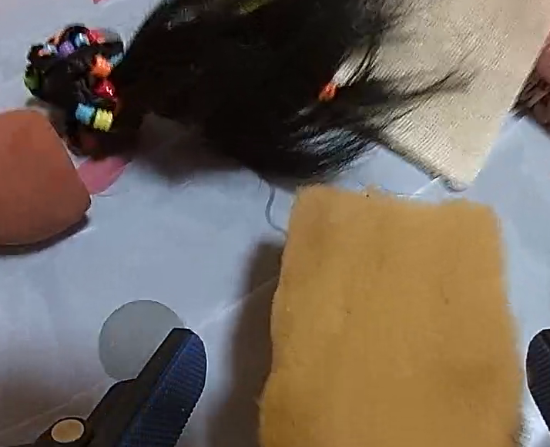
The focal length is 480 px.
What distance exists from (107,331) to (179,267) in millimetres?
34

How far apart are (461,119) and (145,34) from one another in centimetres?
12.0

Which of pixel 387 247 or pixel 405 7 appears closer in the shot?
pixel 387 247

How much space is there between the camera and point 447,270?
112 millimetres

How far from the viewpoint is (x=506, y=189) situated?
6.54 inches

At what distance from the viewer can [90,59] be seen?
0.545 feet

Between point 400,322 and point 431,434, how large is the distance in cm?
2.7

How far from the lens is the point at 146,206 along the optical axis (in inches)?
6.82

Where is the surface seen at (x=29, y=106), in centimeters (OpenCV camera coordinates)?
(-12.2, -5.4, 20.4)

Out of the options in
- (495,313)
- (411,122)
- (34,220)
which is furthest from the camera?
(411,122)

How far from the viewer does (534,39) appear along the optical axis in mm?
148

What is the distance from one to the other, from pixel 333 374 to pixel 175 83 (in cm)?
10.6

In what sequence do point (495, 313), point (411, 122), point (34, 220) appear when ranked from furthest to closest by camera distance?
point (411, 122) > point (34, 220) > point (495, 313)

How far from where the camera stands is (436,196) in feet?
0.55

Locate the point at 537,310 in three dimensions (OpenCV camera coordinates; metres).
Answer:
(0.087, 0.031, 0.141)

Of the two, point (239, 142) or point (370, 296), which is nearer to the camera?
point (370, 296)

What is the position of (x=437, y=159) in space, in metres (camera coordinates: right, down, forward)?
(0.061, -0.024, 0.170)

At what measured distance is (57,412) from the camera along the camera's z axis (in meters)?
0.14

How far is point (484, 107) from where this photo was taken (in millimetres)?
162

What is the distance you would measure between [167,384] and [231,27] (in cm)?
10.8

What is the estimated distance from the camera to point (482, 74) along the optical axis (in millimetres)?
158

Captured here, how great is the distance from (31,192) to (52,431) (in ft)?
0.29
